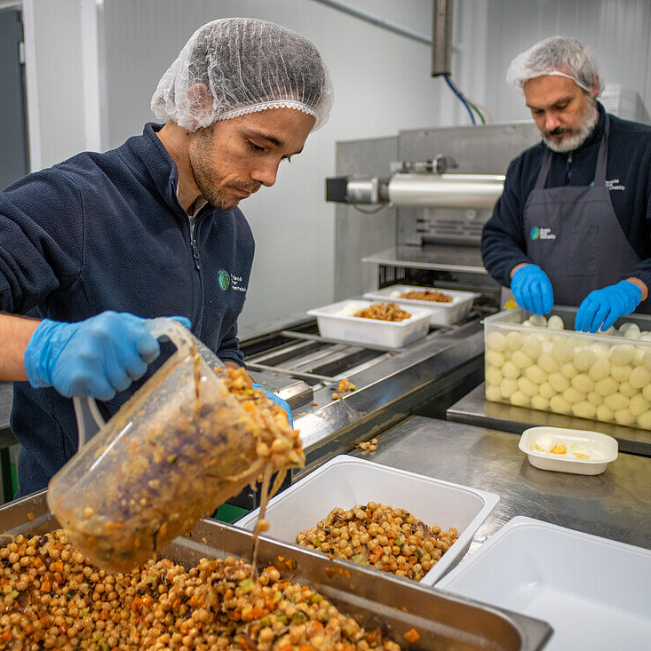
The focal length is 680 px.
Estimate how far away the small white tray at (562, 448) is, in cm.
167.3
